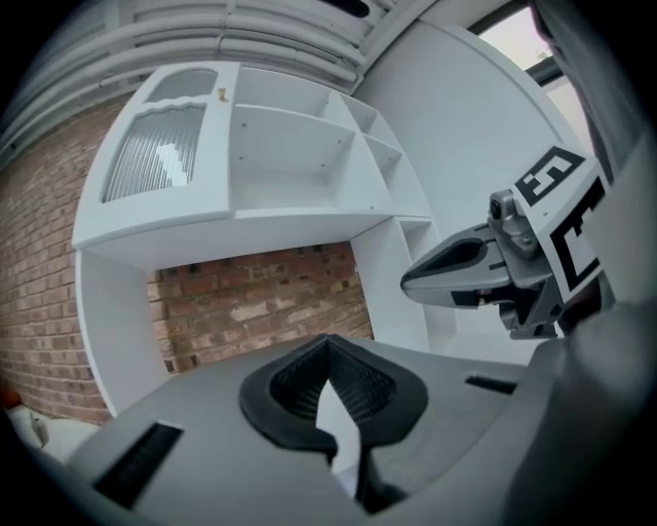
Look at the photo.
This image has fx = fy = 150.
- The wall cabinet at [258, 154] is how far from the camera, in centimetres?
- Depth: 43.2cm.
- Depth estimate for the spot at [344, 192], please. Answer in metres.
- About 0.559m.
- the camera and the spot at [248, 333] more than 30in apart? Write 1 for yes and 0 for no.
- 0
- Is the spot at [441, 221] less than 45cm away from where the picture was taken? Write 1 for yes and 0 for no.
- 0
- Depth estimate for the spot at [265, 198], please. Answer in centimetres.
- Close to 49.8cm.
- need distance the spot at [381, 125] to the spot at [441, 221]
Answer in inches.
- ~24.9in
